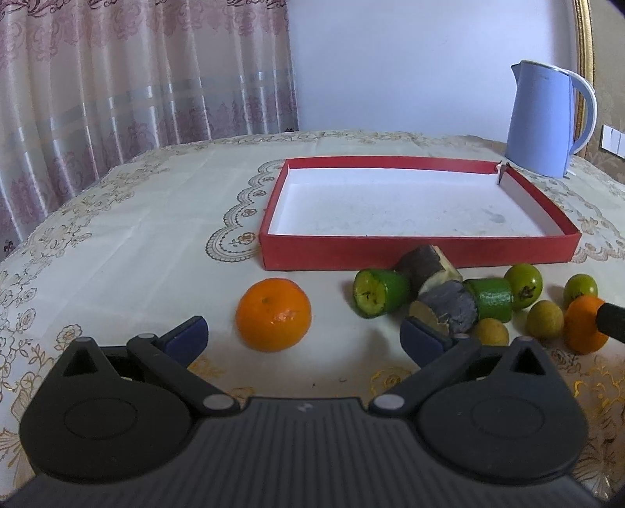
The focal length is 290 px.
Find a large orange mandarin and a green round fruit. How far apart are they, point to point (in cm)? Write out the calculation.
Large orange mandarin: at (274, 316), depth ≈ 15.3 cm
Green round fruit: at (524, 277), depth ≈ 16.3 cm
Offset across the image ≈ 17.3 cm
Depth offset = 16.3 − 15.3 = 1.0 cm
Total distance = √(offset across the image² + depth offset²) = √(17.3² + 1.0²) = 17.3 cm
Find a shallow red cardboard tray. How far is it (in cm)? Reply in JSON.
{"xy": [291, 251], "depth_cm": 21.6}
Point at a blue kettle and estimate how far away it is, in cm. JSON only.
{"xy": [541, 145], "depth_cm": 39.8}
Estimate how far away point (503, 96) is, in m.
0.818
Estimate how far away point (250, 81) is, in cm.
107.4
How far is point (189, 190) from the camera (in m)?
0.392
